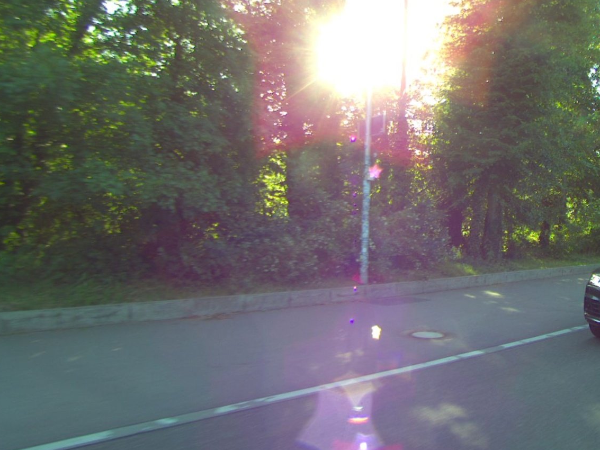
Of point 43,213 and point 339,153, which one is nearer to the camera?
point 43,213

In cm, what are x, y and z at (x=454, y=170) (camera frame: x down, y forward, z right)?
(-185, 1799, 541)

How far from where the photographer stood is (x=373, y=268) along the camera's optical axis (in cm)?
1214

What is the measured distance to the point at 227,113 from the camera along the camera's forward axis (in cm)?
1184

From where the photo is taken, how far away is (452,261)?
16218 mm

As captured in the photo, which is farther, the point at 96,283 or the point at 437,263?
the point at 437,263

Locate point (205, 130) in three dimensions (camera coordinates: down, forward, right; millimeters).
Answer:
(-1826, 10787, -1862)

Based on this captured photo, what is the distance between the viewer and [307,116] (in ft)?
50.8

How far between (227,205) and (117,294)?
10.2 ft

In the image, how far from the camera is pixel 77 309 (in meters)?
8.32

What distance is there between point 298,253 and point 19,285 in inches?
198

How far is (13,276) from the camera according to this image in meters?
9.22

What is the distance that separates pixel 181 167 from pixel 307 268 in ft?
10.6

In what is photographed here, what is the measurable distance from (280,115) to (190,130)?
17.4ft

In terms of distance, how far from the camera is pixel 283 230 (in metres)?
11.2

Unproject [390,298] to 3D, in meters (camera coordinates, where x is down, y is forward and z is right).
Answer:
(1.58, 11.49, 2.01)

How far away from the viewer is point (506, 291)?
12703mm

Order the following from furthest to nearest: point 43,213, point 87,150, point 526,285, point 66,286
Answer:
point 526,285 > point 43,213 > point 66,286 > point 87,150

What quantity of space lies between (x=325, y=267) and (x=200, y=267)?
3089 mm

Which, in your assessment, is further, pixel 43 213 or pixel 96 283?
pixel 43 213

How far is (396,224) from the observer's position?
1349 cm

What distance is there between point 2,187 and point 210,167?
151 inches

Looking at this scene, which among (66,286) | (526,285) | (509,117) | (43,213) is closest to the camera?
(66,286)
